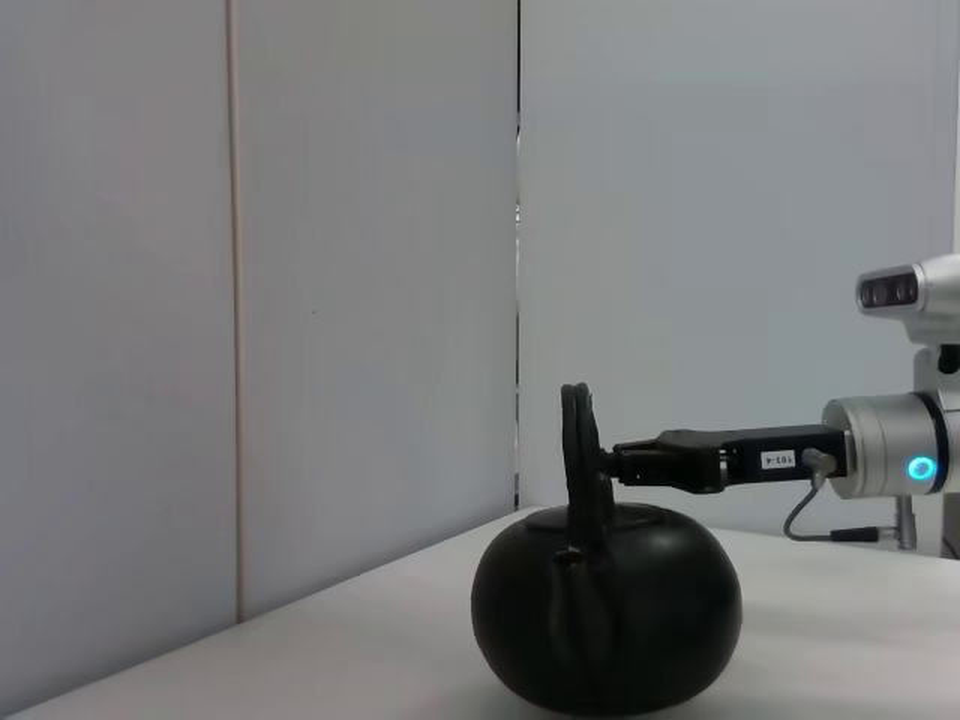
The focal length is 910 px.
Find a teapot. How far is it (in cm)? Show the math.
Position in the image: (605, 600)
Edge pixels: (487, 662), (667, 510)
Span in the image = √((667 - 487)² + (662 - 510)²) = 236 px
True span ≈ 11.6 cm
Distance = focal length · true span / span in the image = 910 · 11.6 / 236 = 44.7 cm
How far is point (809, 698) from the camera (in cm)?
49.6
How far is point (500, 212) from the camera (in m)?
0.916
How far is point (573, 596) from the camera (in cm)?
42.1
